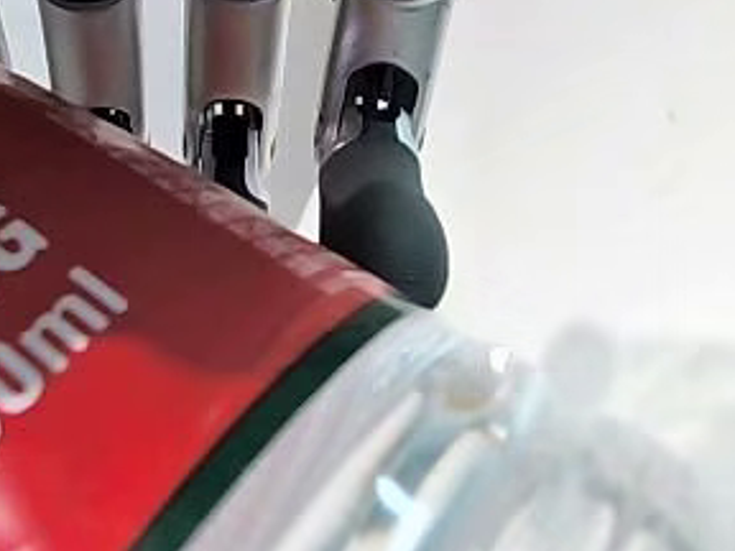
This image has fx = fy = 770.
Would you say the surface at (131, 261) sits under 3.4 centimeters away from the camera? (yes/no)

no

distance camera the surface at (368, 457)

6.6 centimeters

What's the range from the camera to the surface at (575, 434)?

7.9 centimeters

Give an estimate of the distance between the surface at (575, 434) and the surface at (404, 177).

6.4 centimeters

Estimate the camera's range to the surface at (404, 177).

13.3 centimeters

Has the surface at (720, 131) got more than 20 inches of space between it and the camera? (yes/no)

no

